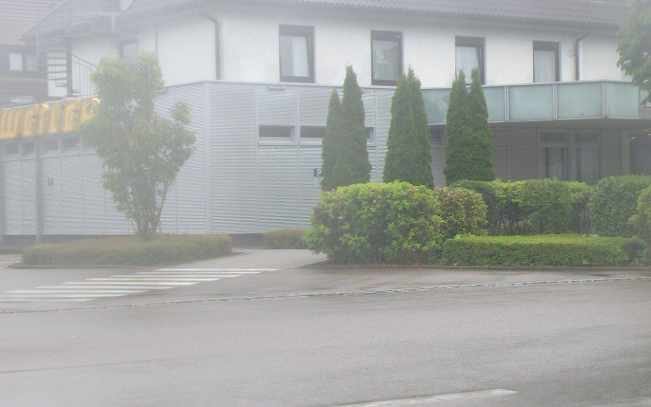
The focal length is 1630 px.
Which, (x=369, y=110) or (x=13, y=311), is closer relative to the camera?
(x=13, y=311)

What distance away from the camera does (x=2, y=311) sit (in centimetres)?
2152

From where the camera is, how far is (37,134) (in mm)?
44892

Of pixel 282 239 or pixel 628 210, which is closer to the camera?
pixel 628 210

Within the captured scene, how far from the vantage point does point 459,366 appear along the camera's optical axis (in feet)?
43.3

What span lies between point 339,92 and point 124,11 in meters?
10.0

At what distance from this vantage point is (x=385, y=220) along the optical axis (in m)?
29.3

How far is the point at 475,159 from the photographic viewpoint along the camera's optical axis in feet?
127

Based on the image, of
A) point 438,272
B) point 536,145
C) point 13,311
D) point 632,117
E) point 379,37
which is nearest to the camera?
point 13,311

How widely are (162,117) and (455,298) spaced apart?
506 inches

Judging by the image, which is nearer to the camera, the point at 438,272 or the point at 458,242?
the point at 438,272

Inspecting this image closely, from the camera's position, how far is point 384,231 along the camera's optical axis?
29.4m

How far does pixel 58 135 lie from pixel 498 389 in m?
33.7

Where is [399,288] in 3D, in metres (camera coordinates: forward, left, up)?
(24.51, -1.11, -1.26)

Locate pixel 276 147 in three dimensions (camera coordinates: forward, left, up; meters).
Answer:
(38.69, 1.17, 1.33)

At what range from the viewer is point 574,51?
51327 millimetres

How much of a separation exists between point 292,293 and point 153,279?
4.63m

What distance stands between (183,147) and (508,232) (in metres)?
7.04

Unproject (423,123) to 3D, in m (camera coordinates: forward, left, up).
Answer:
(37.82, -2.28, 1.84)

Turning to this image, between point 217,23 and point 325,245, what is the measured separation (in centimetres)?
1106

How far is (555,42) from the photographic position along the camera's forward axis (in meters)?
51.0

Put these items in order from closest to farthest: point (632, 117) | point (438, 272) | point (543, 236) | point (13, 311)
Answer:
point (13, 311)
point (438, 272)
point (543, 236)
point (632, 117)

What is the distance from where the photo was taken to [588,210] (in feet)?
110
